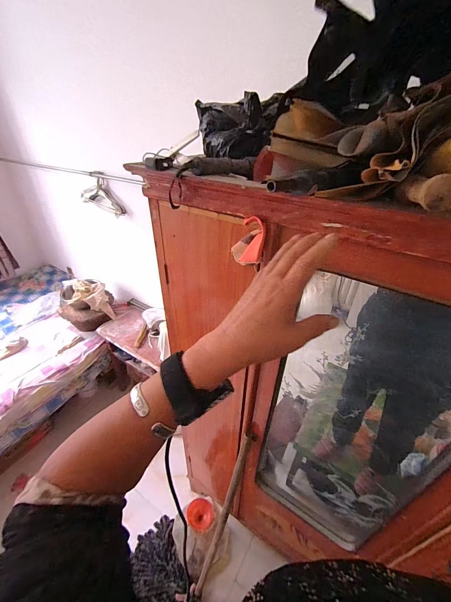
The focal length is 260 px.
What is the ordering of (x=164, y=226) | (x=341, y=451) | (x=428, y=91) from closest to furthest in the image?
(x=428, y=91), (x=164, y=226), (x=341, y=451)

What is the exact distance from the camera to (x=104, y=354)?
1973mm

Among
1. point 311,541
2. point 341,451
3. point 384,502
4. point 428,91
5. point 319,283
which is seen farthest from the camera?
point 319,283

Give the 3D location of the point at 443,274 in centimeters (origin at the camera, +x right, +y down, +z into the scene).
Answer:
(37.4, -4.5, 45.1)

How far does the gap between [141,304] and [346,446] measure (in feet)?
5.79

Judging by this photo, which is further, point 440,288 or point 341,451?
point 341,451

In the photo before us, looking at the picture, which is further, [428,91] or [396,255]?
[396,255]

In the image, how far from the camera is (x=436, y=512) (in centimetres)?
66.5

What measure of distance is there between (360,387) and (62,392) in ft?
6.03

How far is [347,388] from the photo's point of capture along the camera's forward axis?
1396mm

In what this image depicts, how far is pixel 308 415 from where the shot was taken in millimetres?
1680

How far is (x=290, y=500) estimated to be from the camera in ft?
3.70

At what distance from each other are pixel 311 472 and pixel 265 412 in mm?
1053

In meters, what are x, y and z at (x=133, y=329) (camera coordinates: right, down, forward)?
(-0.672, 0.210, 1.916)

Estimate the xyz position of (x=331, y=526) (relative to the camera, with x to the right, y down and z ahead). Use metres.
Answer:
(0.413, 0.879, 1.025)

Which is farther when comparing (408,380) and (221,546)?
(221,546)

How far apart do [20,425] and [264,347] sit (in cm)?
194.3

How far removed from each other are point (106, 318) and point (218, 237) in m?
1.64

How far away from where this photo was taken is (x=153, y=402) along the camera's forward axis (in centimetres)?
24.6

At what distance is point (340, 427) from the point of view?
1394 millimetres

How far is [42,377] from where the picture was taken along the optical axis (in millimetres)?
1703

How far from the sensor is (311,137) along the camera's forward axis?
409 millimetres

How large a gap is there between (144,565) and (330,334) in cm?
167.0
